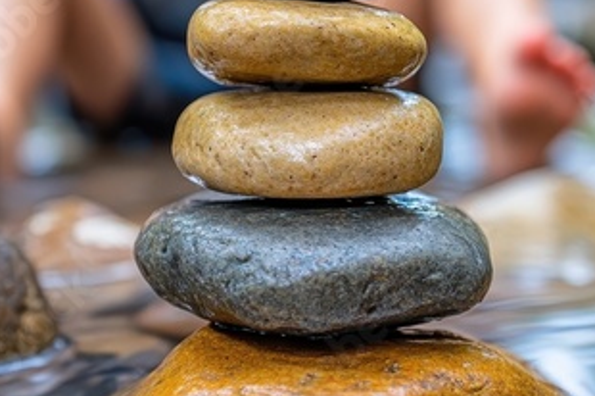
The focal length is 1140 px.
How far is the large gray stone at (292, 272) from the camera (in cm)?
33.6
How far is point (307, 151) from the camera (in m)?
0.346
